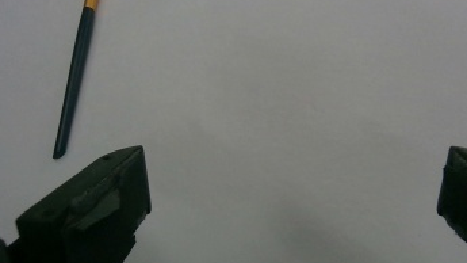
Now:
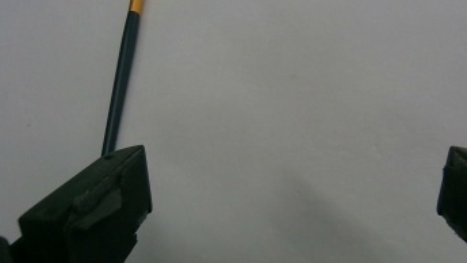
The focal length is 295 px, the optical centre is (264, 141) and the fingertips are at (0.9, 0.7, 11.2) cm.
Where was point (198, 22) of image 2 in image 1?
[149, 14]
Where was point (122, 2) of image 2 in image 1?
[77, 1]
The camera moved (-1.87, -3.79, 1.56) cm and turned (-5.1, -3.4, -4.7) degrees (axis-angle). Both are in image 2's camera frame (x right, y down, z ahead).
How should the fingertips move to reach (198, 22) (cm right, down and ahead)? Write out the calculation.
Same point in image 1: (149, 14)
Lens distortion: small
With the camera's turn undone = (149, 14) rotated by (5.1, 3.4, 4.7) degrees = (176, -24)
Disparity in y = -24 - 22 = -46 px
Pixels from centre = -24 - 141 = -165 px
Depth = (focal length * move down - pixels from centre * move ahead) / disparity = (295 * (-3.79) - (-165) * 1.56) / (-46) = (-1118.05 - (-257.4)) / (-46) = -860.65 / (-46) = 18.7 cm
Right of the camera = (x - centre x) * depth / focal length = (198 - 264) * 18.7 / 295 = -4.2 cm
Down from the camera = (y - centre y) * depth / focal length = (22 - 141) * 18.7 / 295 = -7.5 cm
Offset = (right, down, depth) - fingertips = (-4.2, -7.5, 18.7) - (0.9, 0.7, 11.2) = (-5.1, -8.2, 7.5) cm
If I closed now, would that point be between the fingertips? no
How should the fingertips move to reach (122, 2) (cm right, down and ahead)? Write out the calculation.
Same point in image 1: (77, 1)
Lens distortion: small
With the camera's turn undone = (77, 1) rotated by (5.1, 3.4, 4.7) degrees = (105, -42)
Disparity in y = -42 - 2 = -44 px
Pixels from centre = -42 - 141 = -183 px
Depth = (focal length * move down - pixels from centre * move ahead) / disparity = (295 * (-3.79) - (-183) * 1.56) / (-44) = (-1118.05 - (-285.48)) / (-44) = -832.57 / (-44) = 18.9 cm
Right of the camera ≈ -9.2 cm
Down from the camera ≈ -9.1 cm
Offset = (right, down, depth) - fingertips = (-9.2, -9.1, 18.9) - (0.9, 0.7, 11.2) = (-10.1, -9.8, 7.7) cm
If I closed now, would that point be between the fingertips? no
